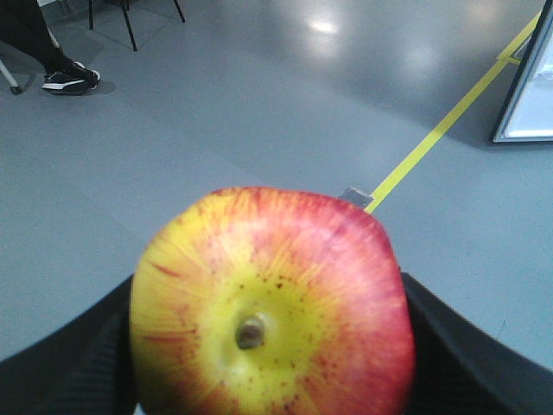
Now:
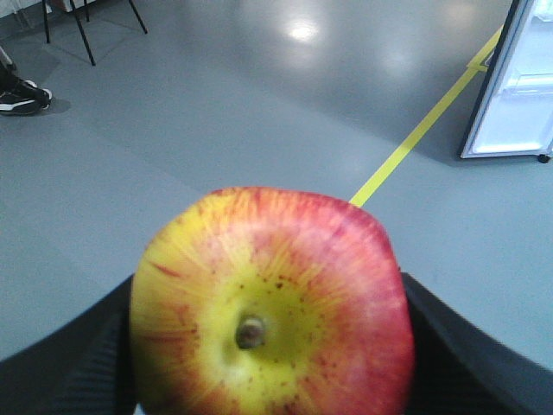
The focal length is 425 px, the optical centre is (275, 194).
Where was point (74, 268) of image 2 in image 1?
[126, 232]
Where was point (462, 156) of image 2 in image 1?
[494, 140]
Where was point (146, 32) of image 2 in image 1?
[184, 21]
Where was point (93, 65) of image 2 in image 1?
[135, 50]
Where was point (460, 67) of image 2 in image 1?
[491, 58]
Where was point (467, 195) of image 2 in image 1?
[498, 177]
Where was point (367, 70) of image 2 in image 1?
[399, 60]
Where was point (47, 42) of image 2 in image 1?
[91, 29]
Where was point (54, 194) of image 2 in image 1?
[104, 166]
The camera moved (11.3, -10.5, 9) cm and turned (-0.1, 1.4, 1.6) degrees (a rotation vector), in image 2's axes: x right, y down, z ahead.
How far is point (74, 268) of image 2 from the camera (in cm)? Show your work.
Same point in image 1: (126, 232)
Lens distortion: small
Corrected for the turn = (126, 232) rotated by (0.1, -1.4, -1.6) degrees = (115, 236)
Parallax in x = 115 - 74 = 41 px
Pixels from centre = 115 - 275 = -160 px
Depth = (focal length · move right - pixels from centre · move ahead) / parallax = (425 · 11.3 - (-160) · 9) / 41 = (4802.5 - (-1440)) / 41 = 6242.5 / 41 = 152.3 cm
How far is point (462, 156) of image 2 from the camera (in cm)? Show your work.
Same point in image 1: (494, 140)
Lens distortion: small
Corrected for the turn = (494, 140) rotated by (0.1, -1.4, -1.6) degrees = (479, 134)
Parallax in y = 134 - 156 = -22 px
Pixels from centre = 134 - 194 = -60 px
Depth = (focal length · move down - pixels from centre · move ahead) / parallax = (425 · (-10.5) - (-60) · 9) / (-22) = (-4462.5 - (-540)) / (-22) = -3922.5 / (-22) = 178.3 cm
